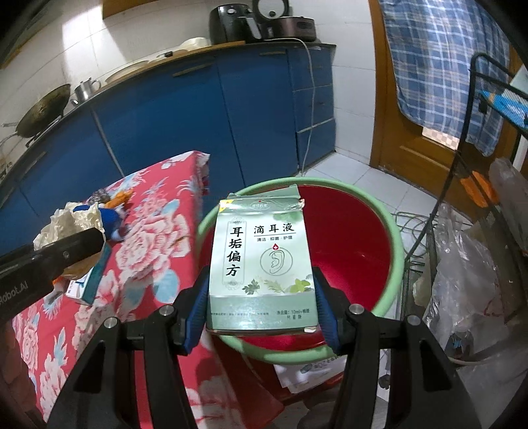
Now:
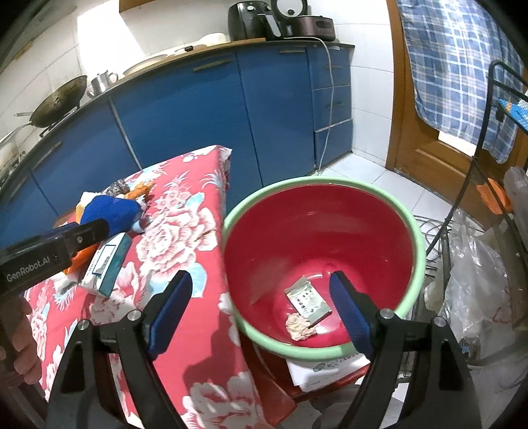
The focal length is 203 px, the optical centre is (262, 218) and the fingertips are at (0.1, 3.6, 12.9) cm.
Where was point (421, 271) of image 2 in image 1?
[399, 268]
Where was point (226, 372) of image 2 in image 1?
[198, 377]
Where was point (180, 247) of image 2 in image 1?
[155, 254]
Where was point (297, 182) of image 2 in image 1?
[273, 184]
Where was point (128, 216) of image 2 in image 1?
[109, 225]
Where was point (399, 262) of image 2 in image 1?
[378, 260]
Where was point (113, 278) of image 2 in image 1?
[95, 287]
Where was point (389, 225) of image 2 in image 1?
[367, 224]
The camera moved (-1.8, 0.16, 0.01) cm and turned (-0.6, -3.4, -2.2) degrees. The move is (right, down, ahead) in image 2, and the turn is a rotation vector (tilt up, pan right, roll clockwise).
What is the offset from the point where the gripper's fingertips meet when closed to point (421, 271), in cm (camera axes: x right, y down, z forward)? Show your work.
In image 1: (399, 268)
Lens distortion: too large to triangulate
Depth by eye ≈ 14.8 cm
Right of the camera ≈ 15.5 cm
Down from the camera ≈ 5.2 cm
From the fingertips = (right, down, depth) - fingertips = (15.5, 5.2, 14.8) - (0.1, 3.6, 12.9) = (15.4, 1.6, 1.9) cm
Between the fingers? no
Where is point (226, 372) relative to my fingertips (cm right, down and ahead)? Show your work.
In image 1: (198, 377)
Lens distortion: too large to triangulate
Depth by eye ≈ 11.7 cm
Right of the camera ≈ -2.7 cm
Down from the camera ≈ 11.5 cm
From the fingertips = (right, down, depth) - fingertips = (-2.7, 11.5, 11.7) - (0.1, 3.6, 12.9) = (-2.8, 7.9, -1.2) cm
Between the fingers? no
